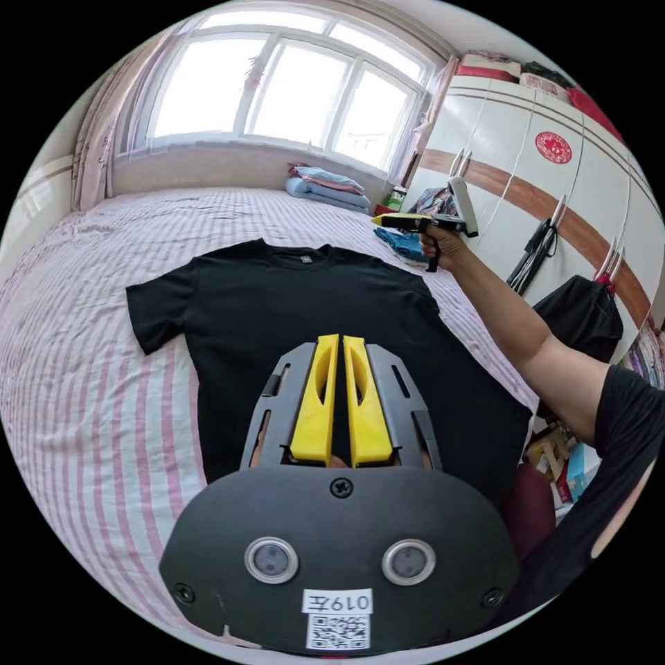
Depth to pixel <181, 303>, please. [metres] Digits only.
0.36

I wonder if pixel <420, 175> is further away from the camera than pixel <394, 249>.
yes

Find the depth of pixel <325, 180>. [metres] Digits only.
1.59

